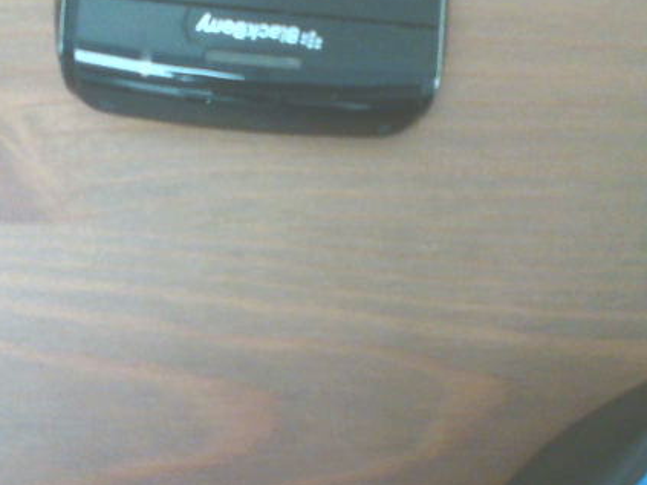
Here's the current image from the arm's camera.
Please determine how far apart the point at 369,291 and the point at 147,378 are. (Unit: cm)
3.8

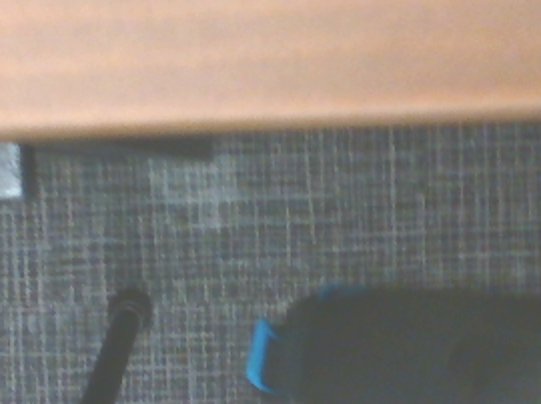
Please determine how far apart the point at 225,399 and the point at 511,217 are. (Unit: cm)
23.4

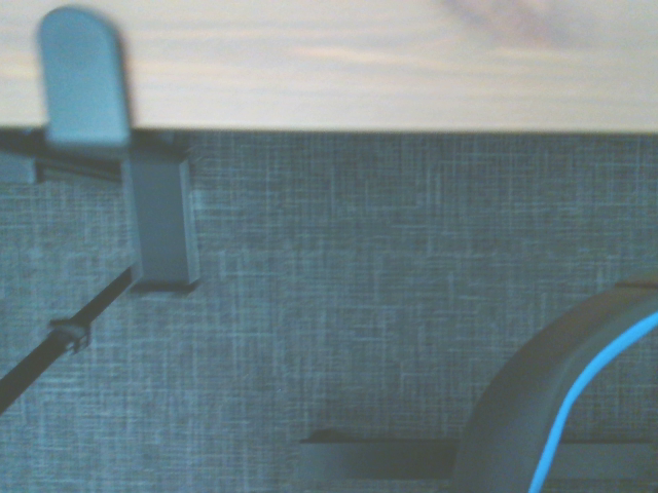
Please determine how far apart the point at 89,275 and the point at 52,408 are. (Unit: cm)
21.8

